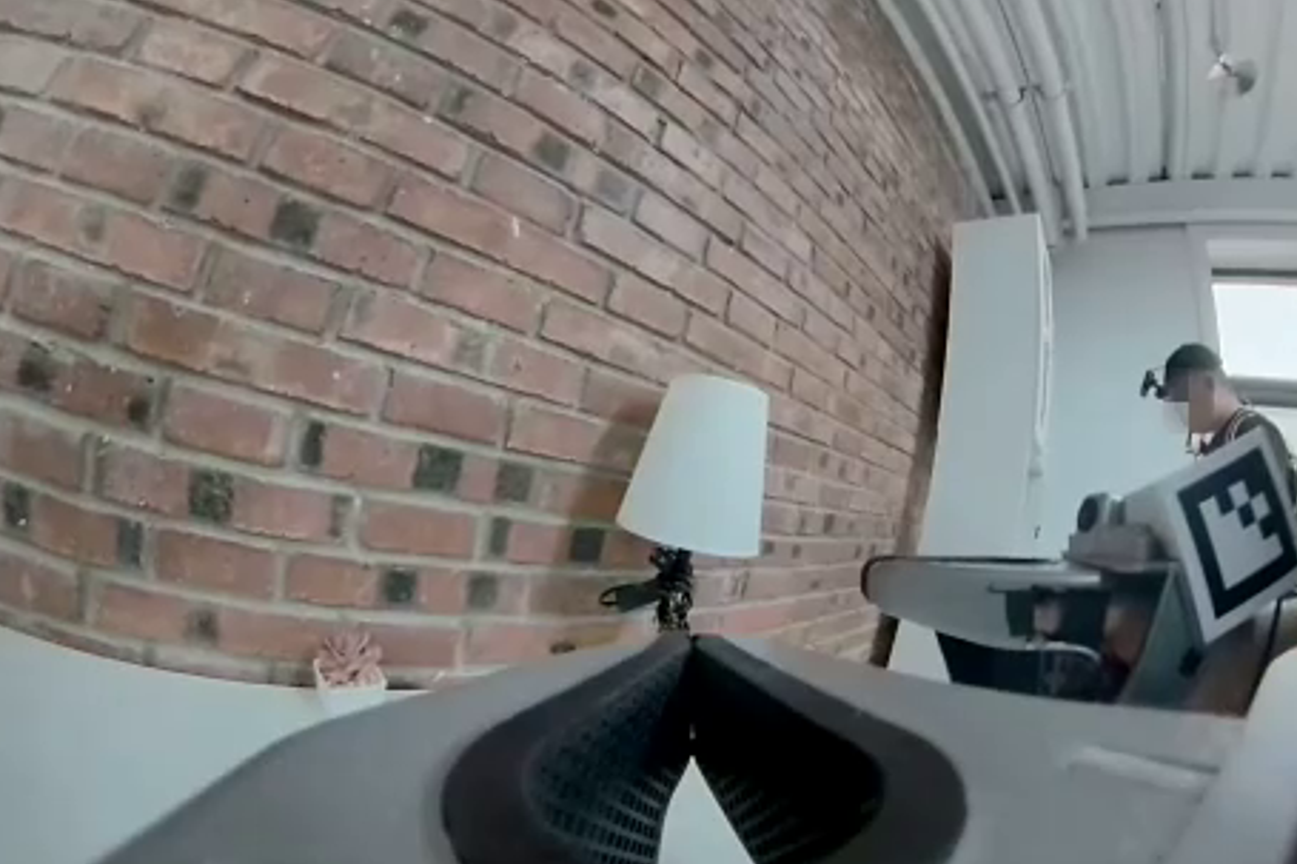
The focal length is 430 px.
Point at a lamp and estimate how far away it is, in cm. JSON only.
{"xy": [699, 466], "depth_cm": 41.1}
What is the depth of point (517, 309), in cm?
40.9
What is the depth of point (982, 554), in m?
0.940
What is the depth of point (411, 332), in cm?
34.4
